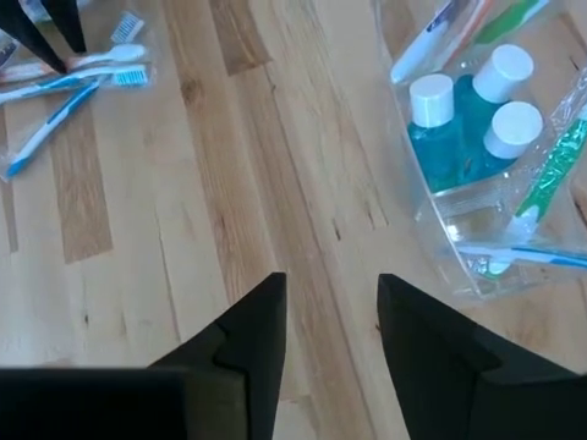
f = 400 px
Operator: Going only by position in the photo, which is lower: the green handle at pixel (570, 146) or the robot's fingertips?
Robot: the robot's fingertips
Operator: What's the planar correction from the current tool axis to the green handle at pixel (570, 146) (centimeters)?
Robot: right by 11.8 cm, up by 2.4 cm
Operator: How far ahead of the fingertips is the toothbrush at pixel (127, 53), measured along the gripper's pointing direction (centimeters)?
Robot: about 29.1 cm
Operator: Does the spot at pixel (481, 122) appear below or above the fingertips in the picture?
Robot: above
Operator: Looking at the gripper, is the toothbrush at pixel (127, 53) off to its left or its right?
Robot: left
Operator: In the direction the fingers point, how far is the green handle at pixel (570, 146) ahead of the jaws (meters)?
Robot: about 0.089 m
